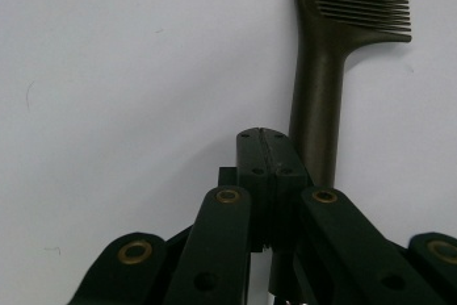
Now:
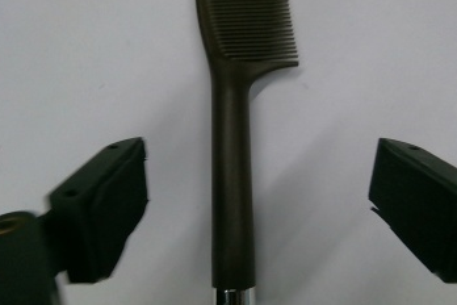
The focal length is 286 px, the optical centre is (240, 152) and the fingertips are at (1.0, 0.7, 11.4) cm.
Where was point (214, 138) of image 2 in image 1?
[297, 111]
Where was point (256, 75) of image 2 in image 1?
[358, 44]
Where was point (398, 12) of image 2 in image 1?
out of view
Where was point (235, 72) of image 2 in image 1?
[333, 36]
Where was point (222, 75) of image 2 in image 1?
[316, 37]
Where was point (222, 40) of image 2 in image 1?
out of view
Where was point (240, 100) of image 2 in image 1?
[336, 69]
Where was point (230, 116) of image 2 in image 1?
[321, 87]
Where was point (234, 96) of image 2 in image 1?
[328, 64]
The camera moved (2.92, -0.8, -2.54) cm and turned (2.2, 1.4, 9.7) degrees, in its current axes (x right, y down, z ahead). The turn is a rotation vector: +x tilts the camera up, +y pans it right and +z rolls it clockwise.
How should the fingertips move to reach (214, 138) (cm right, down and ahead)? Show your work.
Match in image 1: (297, 111)
Lens distortion: small
Corrected for the turn = (297, 111) rotated by (-2.2, -1.4, -9.7) degrees = (283, 114)
Shift in x = 283 - 214 = 69 px
Pixels from centre = 283 - 240 = 43 px
Depth = (focal length * move right - pixels from centre * move ahead) / shift = (286 * 2.92 - 43 * (-2.54)) / 69 = (835.12 - (-109.22)) / 69 = 944.34 / 69 = 13.7 cm
Right of the camera = (x - centre x) * depth / focal length = (214 - 240) * 13.7 / 286 = -1.2 cm
Down from the camera = (y - centre y) * depth / focal length = (138 - 152) * 13.7 / 286 = -0.7 cm
From the fingertips = (right, down, depth) - fingertips = (-1.2, -0.7, 13.7) - (1.0, 0.7, 11.4) = (-2.2, -1.4, 2.3) cm
Between the fingers? no
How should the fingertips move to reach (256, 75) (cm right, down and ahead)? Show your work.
Match in image 1: (358, 44)
Lens distortion: small
Corrected for the turn = (358, 44) rotated by (-2.2, -1.4, -9.7) degrees = (330, 40)
Shift in x = 330 - 256 = 74 px
Pixels from centre = 330 - 240 = 90 px
Depth = (focal length * move right - pixels from centre * move ahead) / shift = (286 * 2.92 - 90 * (-2.54)) / 74 = (835.12 - (-228.6)) / 74 = 1063.72 / 74 = 14.4 cm
Right of the camera = (x - centre x) * depth / focal length = (256 - 240) * 14.4 / 286 = 0.8 cm
Down from the camera = (y - centre y) * depth / focal length = (75 - 152) * 14.4 / 286 = -3.9 cm
From the fingertips = (right, down, depth) - fingertips = (0.8, -3.9, 14.4) - (1.0, 0.7, 11.4) = (-0.2, -4.6, 3.0) cm
Between the fingers? no
